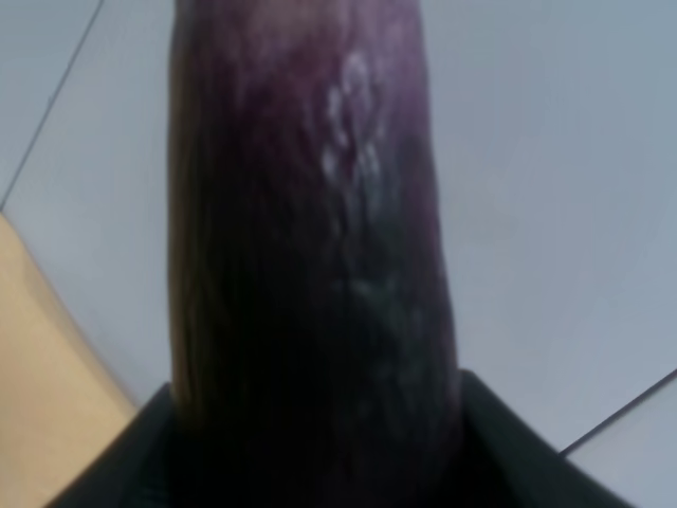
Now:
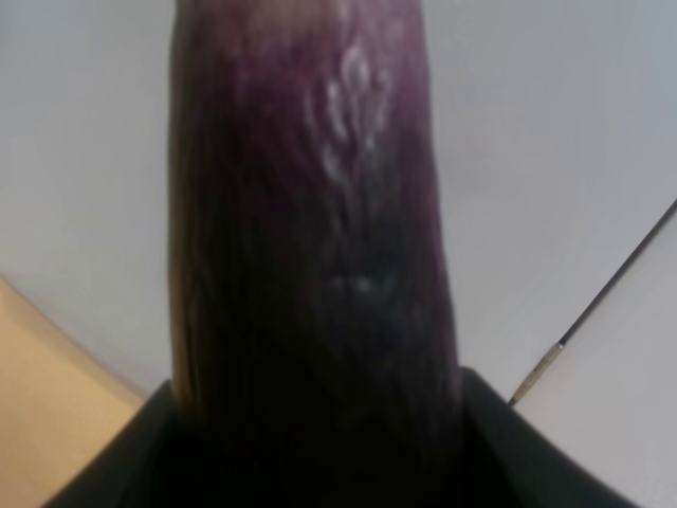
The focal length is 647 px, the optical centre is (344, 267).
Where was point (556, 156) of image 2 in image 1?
[602, 278]
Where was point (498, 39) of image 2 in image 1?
[575, 160]
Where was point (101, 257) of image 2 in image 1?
[135, 259]
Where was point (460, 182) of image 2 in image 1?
[504, 278]
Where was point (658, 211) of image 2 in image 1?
out of view
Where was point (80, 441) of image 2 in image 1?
[63, 432]
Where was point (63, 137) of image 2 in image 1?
[136, 138]
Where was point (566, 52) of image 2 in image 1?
[635, 187]
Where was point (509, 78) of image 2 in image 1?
[575, 197]
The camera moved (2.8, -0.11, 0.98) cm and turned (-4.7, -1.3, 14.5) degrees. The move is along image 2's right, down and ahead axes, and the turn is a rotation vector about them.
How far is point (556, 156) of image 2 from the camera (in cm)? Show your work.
Match in image 1: (602, 278)
Lens distortion: small
With the camera's turn undone = (602, 278) rotated by (4.7, 1.3, -14.5) degrees = (608, 157)
Shift in x = 608 - 556 = 52 px
Pixels from centre = 608 - 344 = 264 px
Depth = (focal length · move right - pixels from centre · move ahead) / shift = (647 · 2.8 - 264 · 0.98) / 52 = (1811.6 - 258.72) / 52 = 1552.88 / 52 = 29.9 cm
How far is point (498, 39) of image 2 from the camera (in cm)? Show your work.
Match in image 1: (575, 160)
Lens distortion: small
With the camera's turn undone = (575, 160) rotated by (4.7, 1.3, -14.5) degrees = (555, 46)
Shift in x = 555 - 498 = 57 px
Pixels from centre = 555 - 344 = 211 px
Depth = (focal length · move right - pixels from centre · move ahead) / shift = (647 · 2.8 - 211 · 0.98) / 57 = (1811.6 - 206.78) / 57 = 1604.82 / 57 = 28.2 cm
